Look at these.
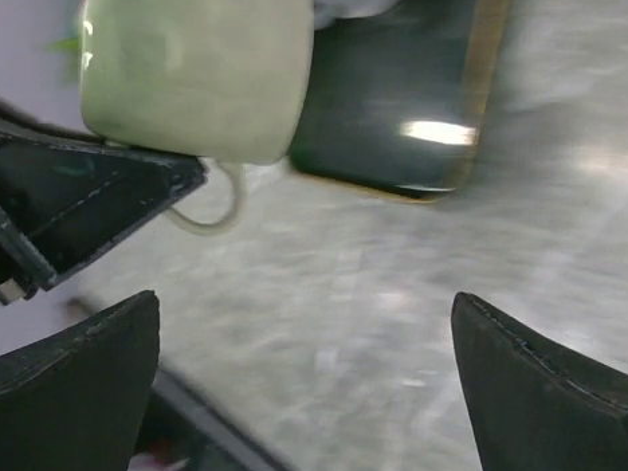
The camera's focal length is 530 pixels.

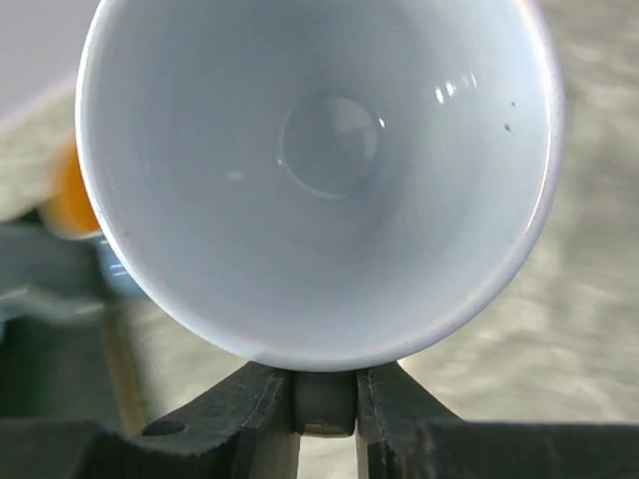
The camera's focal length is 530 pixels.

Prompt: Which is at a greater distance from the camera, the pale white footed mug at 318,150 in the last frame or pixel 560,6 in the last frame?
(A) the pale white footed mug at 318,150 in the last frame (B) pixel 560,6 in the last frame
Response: (B)

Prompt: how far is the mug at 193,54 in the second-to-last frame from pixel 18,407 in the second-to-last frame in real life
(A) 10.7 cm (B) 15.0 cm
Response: (B)

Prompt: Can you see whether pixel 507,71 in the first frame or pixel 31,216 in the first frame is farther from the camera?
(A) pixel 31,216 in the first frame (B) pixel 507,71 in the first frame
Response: (B)

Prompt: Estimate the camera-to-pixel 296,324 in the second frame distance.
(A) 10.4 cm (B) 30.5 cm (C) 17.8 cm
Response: (A)

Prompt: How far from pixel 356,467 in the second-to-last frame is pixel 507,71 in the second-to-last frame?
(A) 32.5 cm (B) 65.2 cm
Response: (A)

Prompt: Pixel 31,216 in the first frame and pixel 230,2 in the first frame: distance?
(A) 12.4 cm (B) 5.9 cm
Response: (A)

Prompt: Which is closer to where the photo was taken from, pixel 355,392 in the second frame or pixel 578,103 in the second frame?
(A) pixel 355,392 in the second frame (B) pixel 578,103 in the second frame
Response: (A)

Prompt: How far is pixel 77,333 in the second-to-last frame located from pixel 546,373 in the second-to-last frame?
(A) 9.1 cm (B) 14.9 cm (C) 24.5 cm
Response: (A)

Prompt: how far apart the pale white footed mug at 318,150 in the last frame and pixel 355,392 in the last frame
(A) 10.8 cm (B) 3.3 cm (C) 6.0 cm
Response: (C)

